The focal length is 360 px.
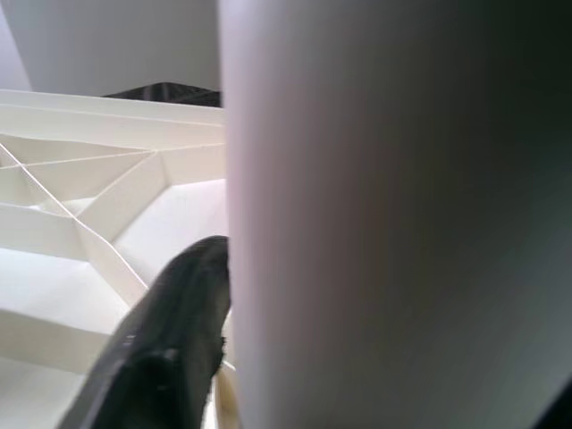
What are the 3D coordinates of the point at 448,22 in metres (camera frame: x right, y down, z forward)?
(0.021, -0.024, 0.046)

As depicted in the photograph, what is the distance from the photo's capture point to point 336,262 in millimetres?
61

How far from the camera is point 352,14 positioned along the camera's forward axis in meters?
0.05

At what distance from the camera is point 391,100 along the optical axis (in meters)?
0.05

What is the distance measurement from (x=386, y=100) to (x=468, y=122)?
12mm

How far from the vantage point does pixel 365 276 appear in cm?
6.0

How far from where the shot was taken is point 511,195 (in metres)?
0.05

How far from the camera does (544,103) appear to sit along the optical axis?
0.05 m

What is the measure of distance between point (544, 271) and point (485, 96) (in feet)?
0.10

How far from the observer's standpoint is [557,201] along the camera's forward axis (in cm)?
5.3

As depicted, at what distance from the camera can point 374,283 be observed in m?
0.06

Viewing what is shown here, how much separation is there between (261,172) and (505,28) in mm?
38

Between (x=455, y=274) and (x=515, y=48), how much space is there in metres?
0.03

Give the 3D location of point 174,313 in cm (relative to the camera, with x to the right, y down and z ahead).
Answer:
(-2.0, 1.9, 6.7)

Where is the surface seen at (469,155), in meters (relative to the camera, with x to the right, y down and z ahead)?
(0.026, -0.008, 0.051)

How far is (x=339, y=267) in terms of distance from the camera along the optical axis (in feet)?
0.20

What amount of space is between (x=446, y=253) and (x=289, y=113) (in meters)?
0.03

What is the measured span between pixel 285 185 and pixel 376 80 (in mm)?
21
